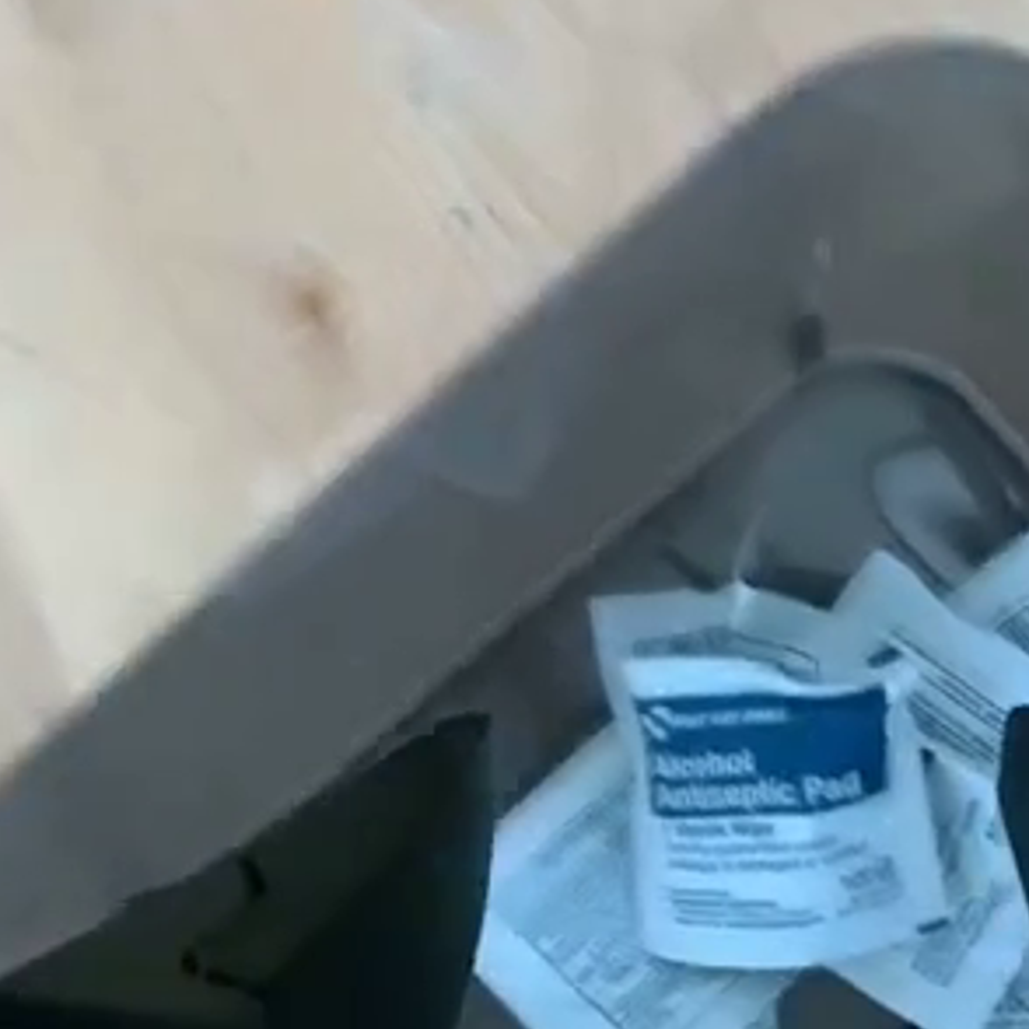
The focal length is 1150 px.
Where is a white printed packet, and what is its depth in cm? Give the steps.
Location: (782, 813)
Edge pixels: (770, 671), (798, 964)
Size in the image = sqrt((798 - 770)**2 + (964 - 671)**2) = 294 px
Physical size ~ 4.3 cm
Depth = focal length * physical size / size in the image = 1150 * 4.3 / 294 = 16.8 cm
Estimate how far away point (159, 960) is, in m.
0.060
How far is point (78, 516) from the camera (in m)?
0.211
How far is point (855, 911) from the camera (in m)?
0.165
